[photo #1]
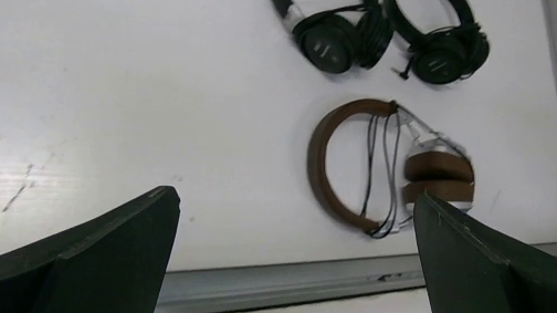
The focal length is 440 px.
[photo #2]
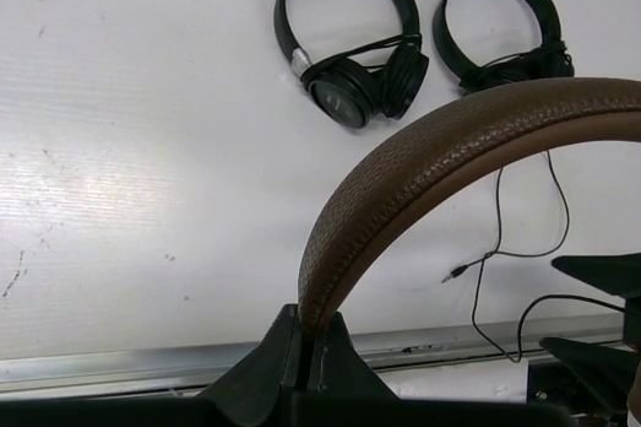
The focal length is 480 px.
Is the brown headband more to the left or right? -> right
